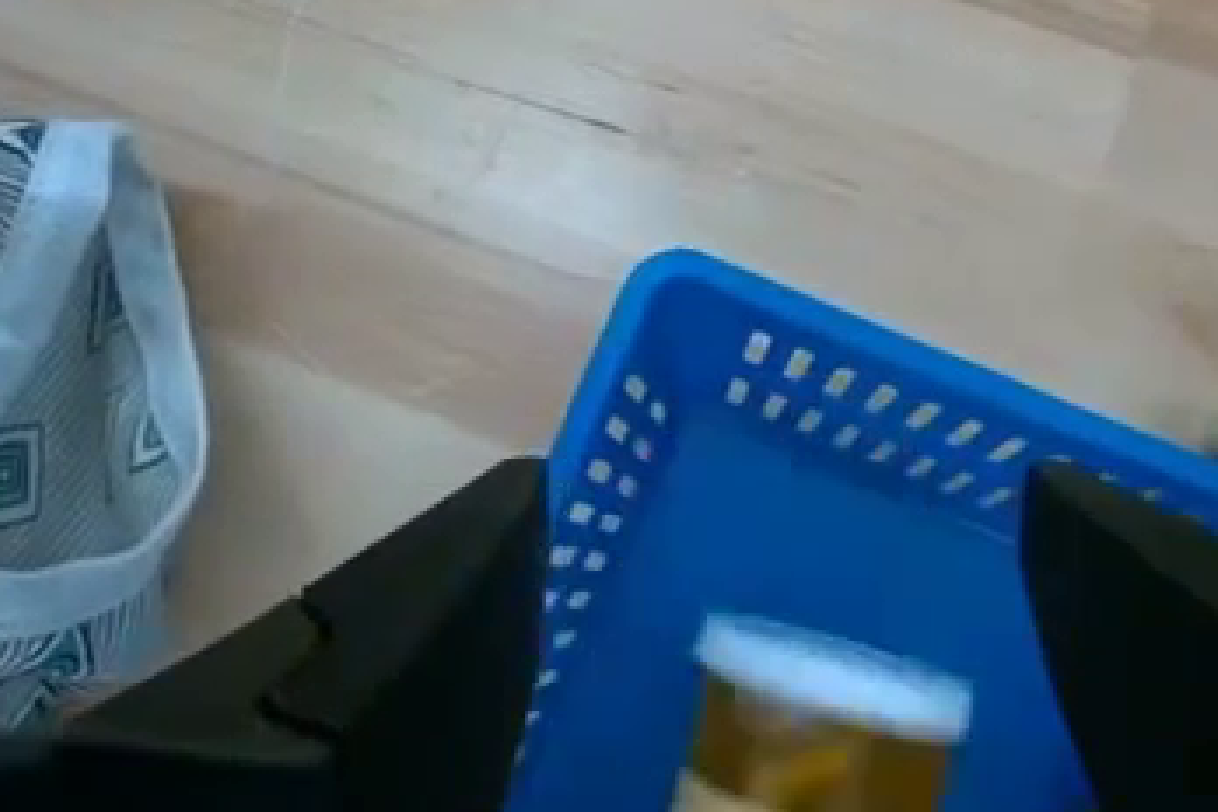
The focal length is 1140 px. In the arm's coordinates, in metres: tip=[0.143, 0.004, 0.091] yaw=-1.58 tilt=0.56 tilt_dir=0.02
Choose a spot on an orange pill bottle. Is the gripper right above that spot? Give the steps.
Orange pill bottle: pixel (810, 768)
Where the gripper would land: (746, 521)
Gap right in the image ≈ 0.007 m
Gap up in the image ≈ -0.036 m
Image right, in the arm's axes = (cos(yaw), sin(yaw)) = (cos(-1.58), sin(-1.58)) = (-0.009, -1.000)
Image up, in the arm's axes = (-sin(yaw), cos(yaw)) = (1.000, -0.009)
Move = gap right · image right + gap up · image up = 0.007 · (-0.009, -1.000) + (-0.036) · (1.000, -0.009) = (-0.036, -0.007) m
New position = tip + move = (0.143, 0.004) + (-0.036, -0.007) = (0.107, -0.003) m
Distance to move = √((-0.036)² + (-0.007)²) = 0.037 m
Lined up (within 0.02 m)? 0.037 ≥ 0.02, so no
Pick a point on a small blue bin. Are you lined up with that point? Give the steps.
Small blue bin: pixel (922, 547)
Where the gripper would land: (746, 521)
Gap right in the image ≈ 0.033 m
Gap up in the image ≈ -0.005 m
Image right, in the arm's axes = (cos(yaw), sin(yaw)) = (cos(-1.58), sin(-1.58)) = (-0.009, -1.000)
Image up, in the arm's axes = (-sin(yaw), cos(yaw)) = (1.000, -0.009)
Move = gap right · image right + gap up · image up = 0.033 · (-0.009, -1.000) + (-0.005) · (1.000, -0.009) = (-0.005, -0.033) m
New position = tip + move = (0.143, 0.004) + (-0.005, -0.033) = (0.138, -0.029) m
Distance to move = √((-0.005)² + (-0.033)²) = 0.033 m
Lined up (within 0.02 m)? 0.033 ≥ 0.02, so no
